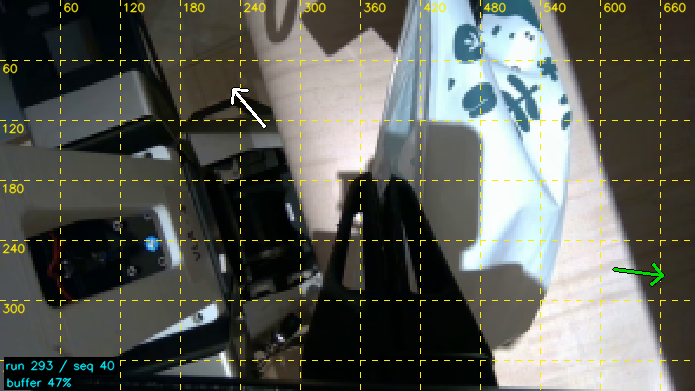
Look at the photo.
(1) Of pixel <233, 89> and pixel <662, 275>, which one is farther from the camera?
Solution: pixel <233, 89>
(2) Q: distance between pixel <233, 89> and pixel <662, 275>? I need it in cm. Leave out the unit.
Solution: 112.5
